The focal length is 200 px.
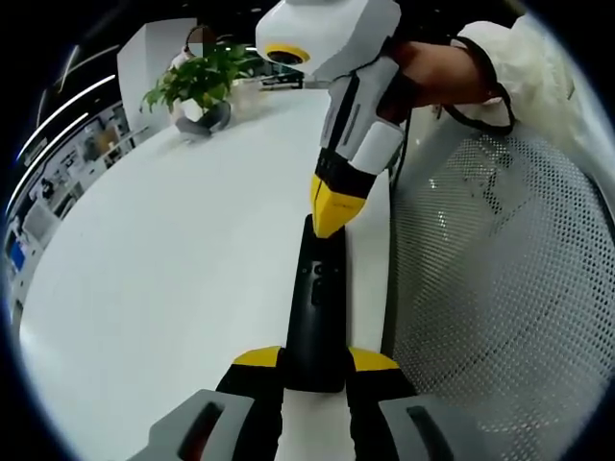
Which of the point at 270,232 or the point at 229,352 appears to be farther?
the point at 270,232

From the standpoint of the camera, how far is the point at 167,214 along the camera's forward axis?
0.22 meters

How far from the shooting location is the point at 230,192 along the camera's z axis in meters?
0.25

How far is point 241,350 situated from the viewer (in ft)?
0.41

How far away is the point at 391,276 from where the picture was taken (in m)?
0.18

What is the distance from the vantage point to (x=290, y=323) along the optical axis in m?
0.13

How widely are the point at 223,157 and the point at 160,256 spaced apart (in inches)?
9.20

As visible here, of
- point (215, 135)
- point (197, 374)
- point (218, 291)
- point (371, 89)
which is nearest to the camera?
point (371, 89)

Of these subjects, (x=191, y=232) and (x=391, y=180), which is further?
(x=391, y=180)

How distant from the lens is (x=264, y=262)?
173 mm

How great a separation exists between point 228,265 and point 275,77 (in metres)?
1.76

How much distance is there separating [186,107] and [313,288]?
2.279 feet

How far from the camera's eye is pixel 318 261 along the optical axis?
15.5 cm

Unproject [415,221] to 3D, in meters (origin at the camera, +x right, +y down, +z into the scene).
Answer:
(0.100, -0.026, 0.191)

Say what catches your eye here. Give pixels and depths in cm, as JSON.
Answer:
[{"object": "remote", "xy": [315, 307], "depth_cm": 13.1}, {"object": "table", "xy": [173, 259], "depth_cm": 17.5}]

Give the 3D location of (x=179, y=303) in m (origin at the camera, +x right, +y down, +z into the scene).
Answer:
(-0.123, 0.050, 0.144)

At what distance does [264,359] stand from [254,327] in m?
0.06

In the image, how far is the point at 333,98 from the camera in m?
0.12
